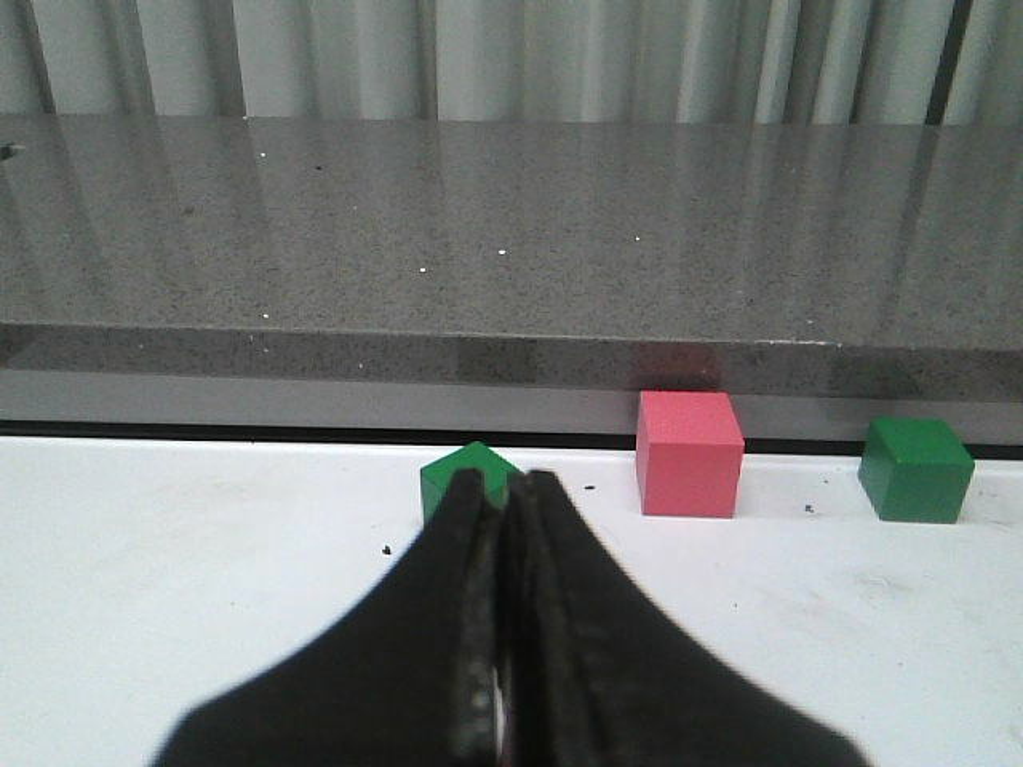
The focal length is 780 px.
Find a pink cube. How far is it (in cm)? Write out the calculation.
Position in the image: (691, 443)
Edges: (690, 392), (690, 515)
Span in pixels = 515 - 392 = 123 px
True span ≈ 8.2 cm
Depth = focal length * true span / span in pixels = 780 * 8.2 / 123 = 52.0 cm
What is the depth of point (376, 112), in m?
1.096
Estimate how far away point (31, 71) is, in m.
1.139
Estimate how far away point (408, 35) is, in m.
1.064
